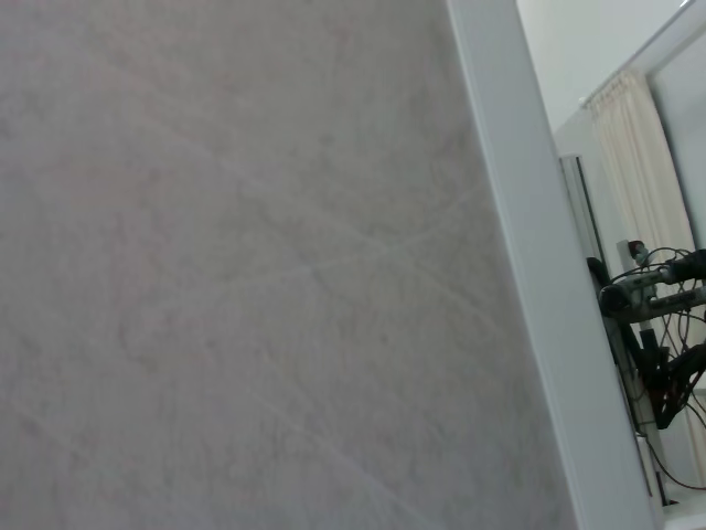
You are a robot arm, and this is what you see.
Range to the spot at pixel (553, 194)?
21.6 in
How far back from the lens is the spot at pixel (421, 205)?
21.6 in
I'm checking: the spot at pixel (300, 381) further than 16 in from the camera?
yes
